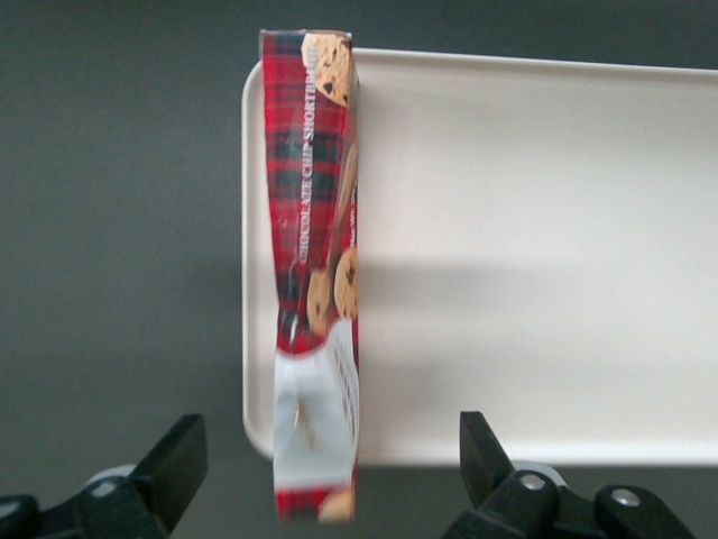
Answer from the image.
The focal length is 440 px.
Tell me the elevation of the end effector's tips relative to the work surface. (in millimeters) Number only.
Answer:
126
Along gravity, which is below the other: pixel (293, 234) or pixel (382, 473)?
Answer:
pixel (382, 473)
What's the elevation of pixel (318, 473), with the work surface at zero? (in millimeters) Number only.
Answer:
74
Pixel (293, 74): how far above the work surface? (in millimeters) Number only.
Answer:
82
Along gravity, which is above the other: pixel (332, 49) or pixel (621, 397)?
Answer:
pixel (332, 49)
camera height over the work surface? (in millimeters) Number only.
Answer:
282
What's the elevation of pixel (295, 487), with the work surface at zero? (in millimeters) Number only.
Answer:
74
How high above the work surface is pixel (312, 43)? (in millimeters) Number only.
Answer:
83
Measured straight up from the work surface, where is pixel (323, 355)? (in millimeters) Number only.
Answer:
77
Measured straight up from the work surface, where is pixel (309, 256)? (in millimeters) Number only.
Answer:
81
